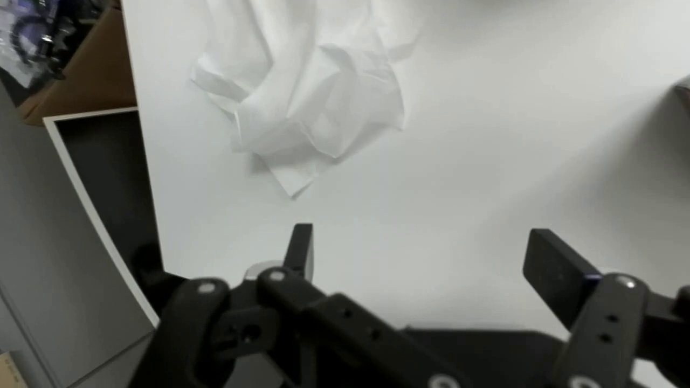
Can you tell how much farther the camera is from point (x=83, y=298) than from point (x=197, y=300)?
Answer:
about 94.1 cm
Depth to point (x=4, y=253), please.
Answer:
about 97.1 cm
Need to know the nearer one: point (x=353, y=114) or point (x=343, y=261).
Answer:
point (x=353, y=114)
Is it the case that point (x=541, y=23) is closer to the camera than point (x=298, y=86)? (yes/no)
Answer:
yes
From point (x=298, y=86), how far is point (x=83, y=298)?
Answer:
about 99.2 cm
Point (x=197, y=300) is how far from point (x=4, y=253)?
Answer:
about 118.9 cm
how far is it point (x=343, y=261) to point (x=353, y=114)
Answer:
about 17.5 cm
